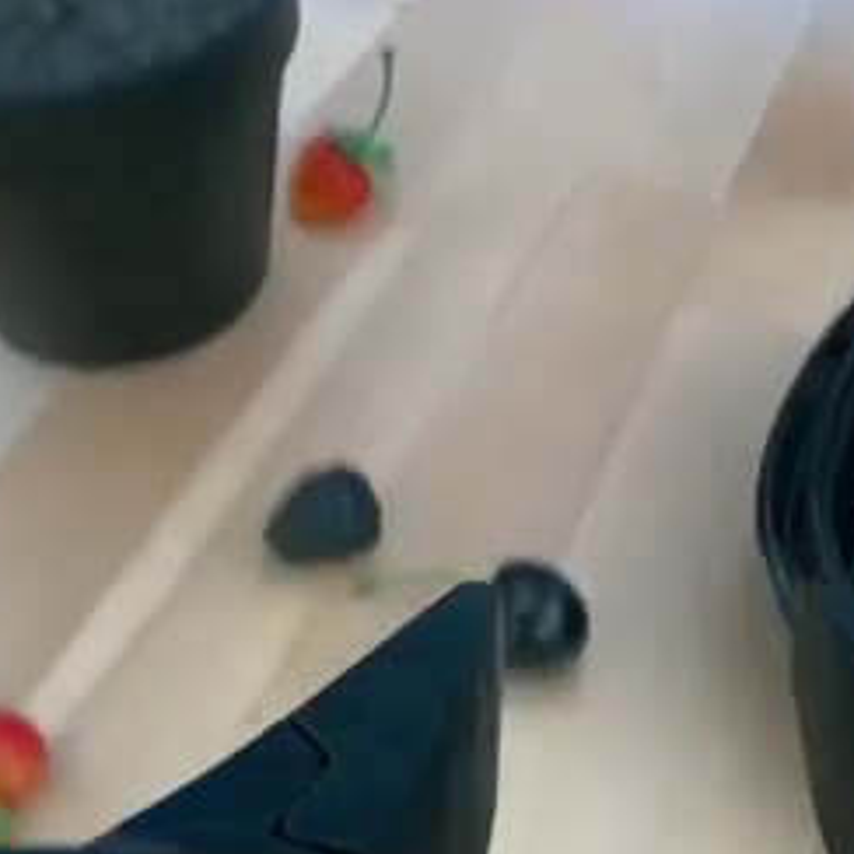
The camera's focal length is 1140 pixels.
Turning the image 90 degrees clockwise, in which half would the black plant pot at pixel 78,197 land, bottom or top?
top
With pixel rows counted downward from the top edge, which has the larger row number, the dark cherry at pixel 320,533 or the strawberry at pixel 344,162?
the dark cherry
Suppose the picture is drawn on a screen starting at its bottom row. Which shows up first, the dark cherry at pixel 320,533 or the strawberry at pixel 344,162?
the dark cherry
